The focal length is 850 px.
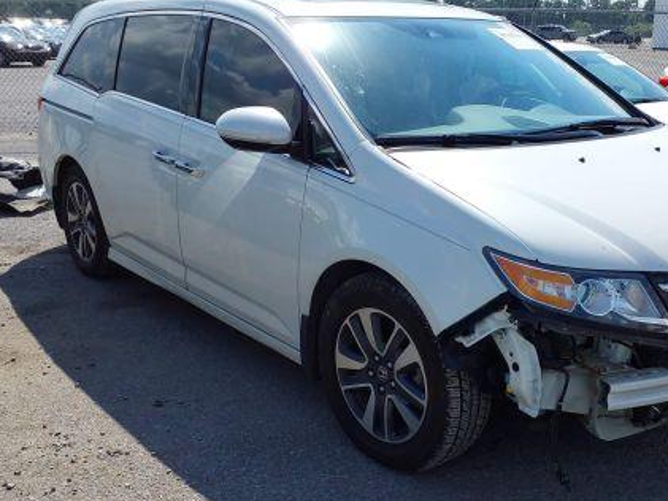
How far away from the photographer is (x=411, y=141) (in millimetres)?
3518

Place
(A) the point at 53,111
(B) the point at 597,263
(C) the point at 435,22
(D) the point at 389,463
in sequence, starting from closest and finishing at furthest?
(B) the point at 597,263
(D) the point at 389,463
(C) the point at 435,22
(A) the point at 53,111

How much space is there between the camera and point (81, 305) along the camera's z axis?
5.54 m

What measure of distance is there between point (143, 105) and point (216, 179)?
39.7 inches

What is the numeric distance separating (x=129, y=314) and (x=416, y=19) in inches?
99.1

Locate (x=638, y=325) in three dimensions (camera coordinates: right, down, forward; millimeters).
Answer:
(1031, 255, 2803)

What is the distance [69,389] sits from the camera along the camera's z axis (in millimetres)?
4326

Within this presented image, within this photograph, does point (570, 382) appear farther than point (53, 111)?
No

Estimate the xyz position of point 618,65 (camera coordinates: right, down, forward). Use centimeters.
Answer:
(285, -186, 837)

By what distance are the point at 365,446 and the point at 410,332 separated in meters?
0.64

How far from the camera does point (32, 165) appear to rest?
28.1 ft

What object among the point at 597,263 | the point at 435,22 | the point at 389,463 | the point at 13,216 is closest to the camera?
the point at 597,263

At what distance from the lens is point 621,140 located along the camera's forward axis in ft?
12.7

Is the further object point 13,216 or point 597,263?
point 13,216

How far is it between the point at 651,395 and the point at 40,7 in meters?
18.5

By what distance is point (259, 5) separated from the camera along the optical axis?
4.21 metres

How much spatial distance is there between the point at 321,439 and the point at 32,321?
7.79 feet

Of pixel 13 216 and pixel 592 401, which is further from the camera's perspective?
pixel 13 216

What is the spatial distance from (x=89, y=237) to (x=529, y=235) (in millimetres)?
3655

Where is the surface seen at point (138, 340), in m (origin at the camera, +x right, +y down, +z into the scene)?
(-1.11, 0.52, 4.95)

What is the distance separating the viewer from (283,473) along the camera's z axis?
349cm

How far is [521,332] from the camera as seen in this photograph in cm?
290

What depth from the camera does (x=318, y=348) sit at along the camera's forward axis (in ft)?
12.1
